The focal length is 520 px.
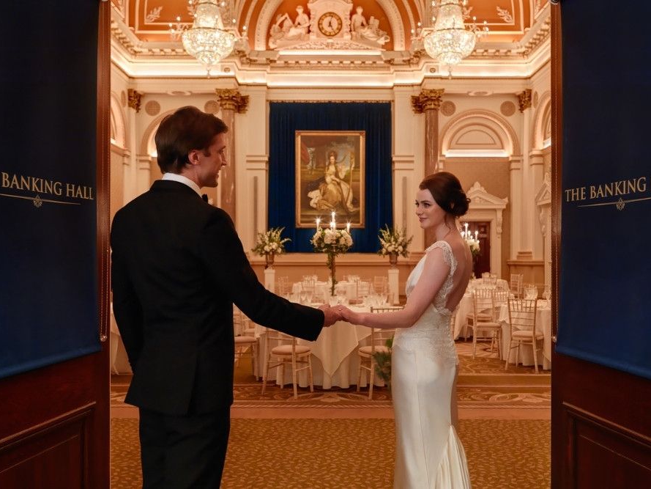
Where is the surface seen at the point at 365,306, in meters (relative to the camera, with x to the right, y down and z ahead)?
(0.55, 0.84, 7.11)

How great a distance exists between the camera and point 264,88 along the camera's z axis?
1442cm

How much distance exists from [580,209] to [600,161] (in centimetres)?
22

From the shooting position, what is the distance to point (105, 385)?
8.48ft

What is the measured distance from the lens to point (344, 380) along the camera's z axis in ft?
20.7

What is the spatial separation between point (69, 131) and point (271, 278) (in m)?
8.51

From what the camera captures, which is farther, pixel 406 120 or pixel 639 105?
pixel 406 120

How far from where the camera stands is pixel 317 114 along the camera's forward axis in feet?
48.3

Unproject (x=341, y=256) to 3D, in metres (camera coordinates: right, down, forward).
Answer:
(0.44, 0.34, 14.44)

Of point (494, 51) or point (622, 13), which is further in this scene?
point (494, 51)

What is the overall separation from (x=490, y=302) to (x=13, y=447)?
8560 mm

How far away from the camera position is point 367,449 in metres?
4.21

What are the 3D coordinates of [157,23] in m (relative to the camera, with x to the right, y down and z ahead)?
(-4.55, -5.99, 14.25)

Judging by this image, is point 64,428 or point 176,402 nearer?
point 176,402

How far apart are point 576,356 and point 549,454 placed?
230cm

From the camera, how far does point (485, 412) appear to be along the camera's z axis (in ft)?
17.3

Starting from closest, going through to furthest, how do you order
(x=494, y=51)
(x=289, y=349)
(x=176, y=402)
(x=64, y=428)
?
1. (x=176, y=402)
2. (x=64, y=428)
3. (x=289, y=349)
4. (x=494, y=51)

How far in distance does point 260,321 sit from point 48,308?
89 cm

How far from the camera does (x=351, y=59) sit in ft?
47.4

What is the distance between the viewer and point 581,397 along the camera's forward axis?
234cm

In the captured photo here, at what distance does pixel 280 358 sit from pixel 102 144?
14.0ft

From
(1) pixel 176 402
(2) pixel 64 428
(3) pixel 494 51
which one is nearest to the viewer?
(1) pixel 176 402

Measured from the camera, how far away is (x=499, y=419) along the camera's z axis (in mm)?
4999
